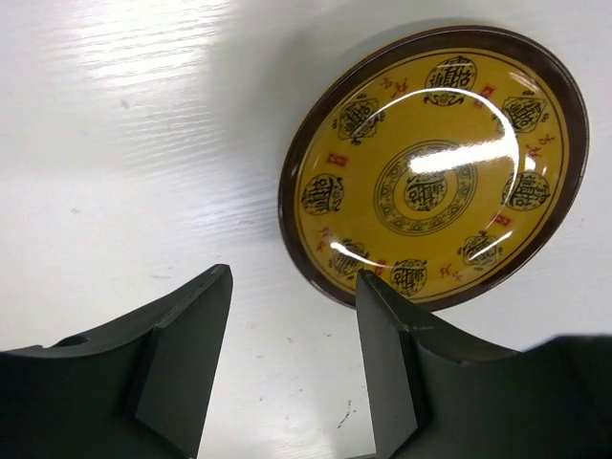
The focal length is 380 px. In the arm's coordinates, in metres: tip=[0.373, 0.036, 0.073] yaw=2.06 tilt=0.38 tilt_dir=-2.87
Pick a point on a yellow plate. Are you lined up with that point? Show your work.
Yellow plate: pixel (434, 167)
Going straight down, the gripper lands at: (287, 230)
Gap right in the image ~ 0.074 m
Gap up in the image ~ 0.025 m
Image right, in the arm's axes = (cos(yaw), sin(yaw)) = (cos(2.06), sin(2.06)) = (-0.470, 0.883)
Image up, in the arm's axes = (-sin(yaw), cos(yaw)) = (-0.883, -0.470)
Move = gap right * image right + gap up * image up = 0.074 * (-0.470, 0.883) + 0.025 * (-0.883, -0.470) = (-0.057, 0.054) m
Goal = tip + move = (0.373, 0.036) + (-0.057, 0.054) = (0.316, 0.090) m
Length of the move = sqrt((-0.057)**2 + 0.054**2) = 0.079 m
Lined up (within 0.02 m)? 0.079 >= 0.02, so no
